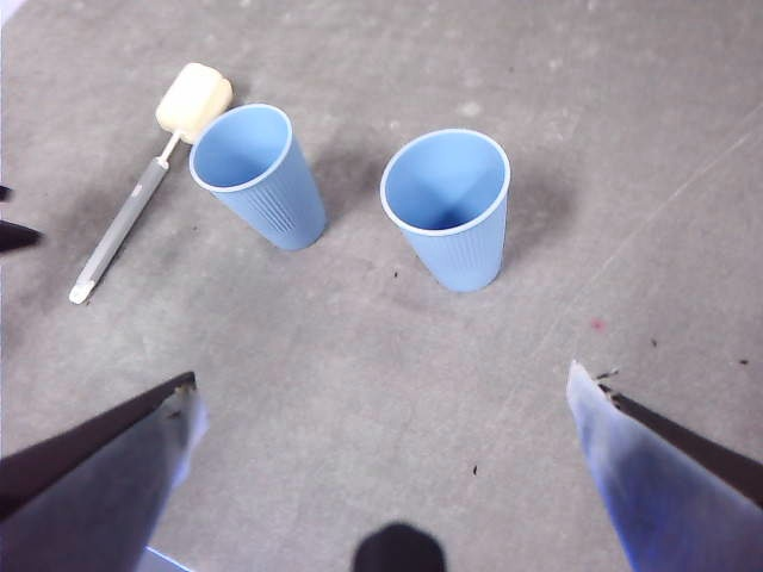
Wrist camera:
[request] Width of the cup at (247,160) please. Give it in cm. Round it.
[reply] 7 cm, roughly.
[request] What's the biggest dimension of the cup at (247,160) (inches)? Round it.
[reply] I'd put the cup at (247,160) at 5 in.
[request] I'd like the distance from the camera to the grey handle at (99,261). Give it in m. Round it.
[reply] Its depth is about 0.52 m.
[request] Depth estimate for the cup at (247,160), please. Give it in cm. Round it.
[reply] Close to 45 cm.
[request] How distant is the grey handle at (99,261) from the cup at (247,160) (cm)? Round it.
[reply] Somewhere around 20 cm.
